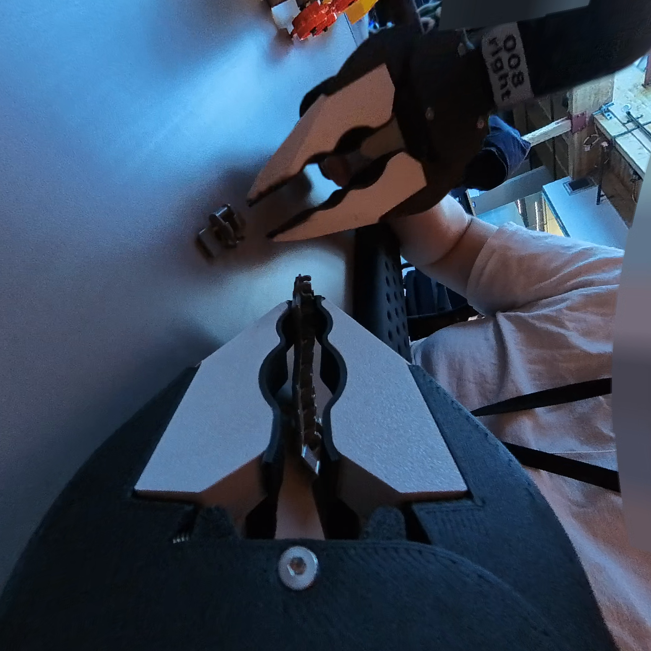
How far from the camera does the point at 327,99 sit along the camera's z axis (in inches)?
6.70

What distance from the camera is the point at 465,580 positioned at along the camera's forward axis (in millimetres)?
49

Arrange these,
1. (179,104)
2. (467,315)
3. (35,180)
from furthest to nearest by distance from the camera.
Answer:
(467,315) → (179,104) → (35,180)

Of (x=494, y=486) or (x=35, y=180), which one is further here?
(x=35, y=180)

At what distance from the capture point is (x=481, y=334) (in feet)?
1.360

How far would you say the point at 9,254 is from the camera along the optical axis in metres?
0.081

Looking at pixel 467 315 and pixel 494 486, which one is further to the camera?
pixel 467 315

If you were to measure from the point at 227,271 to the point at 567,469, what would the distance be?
0.312m

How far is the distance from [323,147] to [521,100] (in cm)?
11.7

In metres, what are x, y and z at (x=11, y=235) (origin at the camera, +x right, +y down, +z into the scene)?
(-0.081, -0.023, 0.083)

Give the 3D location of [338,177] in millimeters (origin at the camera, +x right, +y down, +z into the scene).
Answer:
(8, -107, 248)

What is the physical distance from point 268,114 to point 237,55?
37mm

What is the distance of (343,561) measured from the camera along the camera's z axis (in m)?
0.050

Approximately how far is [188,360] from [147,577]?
8.4 cm

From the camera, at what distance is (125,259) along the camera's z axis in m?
0.110

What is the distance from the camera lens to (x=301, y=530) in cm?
15.6

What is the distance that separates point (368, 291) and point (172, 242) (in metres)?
0.197

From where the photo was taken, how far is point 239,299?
160 mm

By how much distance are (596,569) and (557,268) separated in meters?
0.292

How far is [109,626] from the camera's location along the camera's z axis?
0.139 ft

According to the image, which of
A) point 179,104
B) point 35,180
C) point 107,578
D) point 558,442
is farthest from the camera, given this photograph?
point 558,442

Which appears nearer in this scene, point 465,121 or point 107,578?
point 107,578

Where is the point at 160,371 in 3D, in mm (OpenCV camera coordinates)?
(-57, 16, 112)
